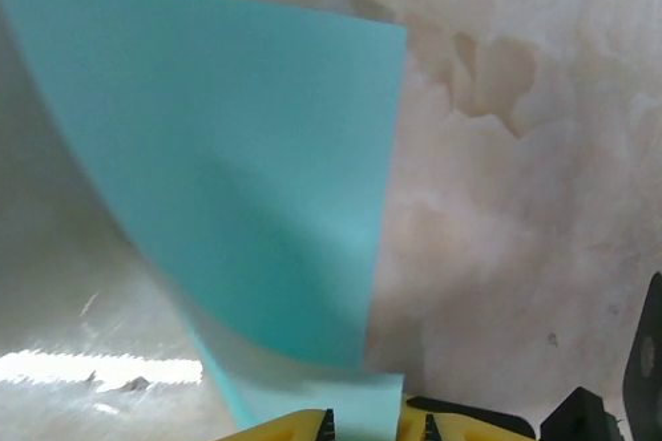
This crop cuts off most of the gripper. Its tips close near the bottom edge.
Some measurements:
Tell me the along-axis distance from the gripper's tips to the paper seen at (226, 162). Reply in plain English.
The remaining forward travel before the fingers are even with the paper seen at (226, 162) is 1.6 in.

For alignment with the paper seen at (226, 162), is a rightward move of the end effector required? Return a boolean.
False

